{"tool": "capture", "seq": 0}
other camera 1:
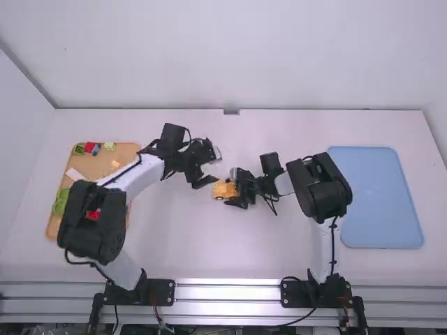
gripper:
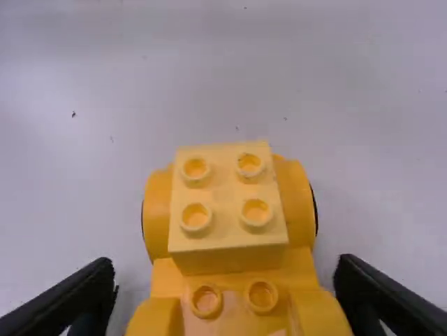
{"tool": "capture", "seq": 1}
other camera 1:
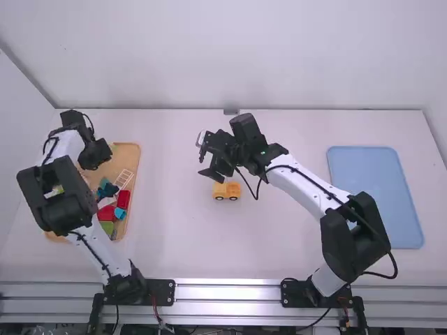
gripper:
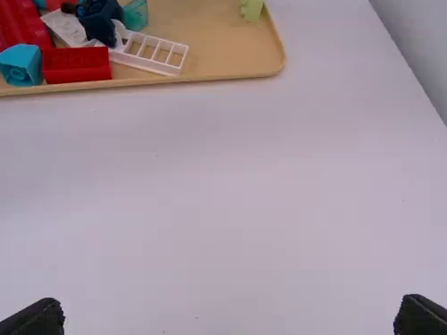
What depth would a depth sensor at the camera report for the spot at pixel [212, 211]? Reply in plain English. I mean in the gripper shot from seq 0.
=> It's roughly 7.8cm from the lens.
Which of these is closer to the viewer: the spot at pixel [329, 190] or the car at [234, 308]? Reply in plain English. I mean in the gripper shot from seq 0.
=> The nearer one is the car at [234, 308].
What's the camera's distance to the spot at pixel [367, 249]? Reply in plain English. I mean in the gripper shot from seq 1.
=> About 32.5cm from the camera.
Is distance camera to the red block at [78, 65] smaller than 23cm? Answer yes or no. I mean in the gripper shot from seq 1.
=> no
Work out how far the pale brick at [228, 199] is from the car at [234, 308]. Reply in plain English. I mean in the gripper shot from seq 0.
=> Around 3.1cm.
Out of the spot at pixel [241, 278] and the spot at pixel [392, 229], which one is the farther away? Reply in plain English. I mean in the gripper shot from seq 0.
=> The spot at pixel [392, 229], it's more distant.
